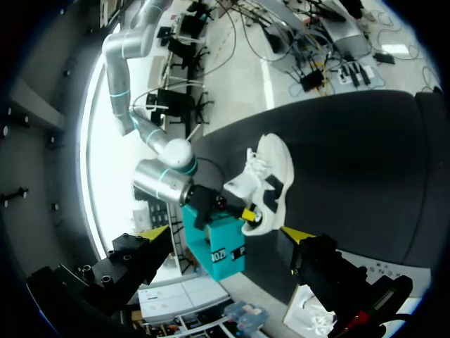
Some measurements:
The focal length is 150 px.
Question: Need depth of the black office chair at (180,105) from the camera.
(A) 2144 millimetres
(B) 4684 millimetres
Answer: (A)

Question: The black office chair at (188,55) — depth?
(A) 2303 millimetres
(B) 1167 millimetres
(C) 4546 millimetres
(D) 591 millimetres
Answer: (A)

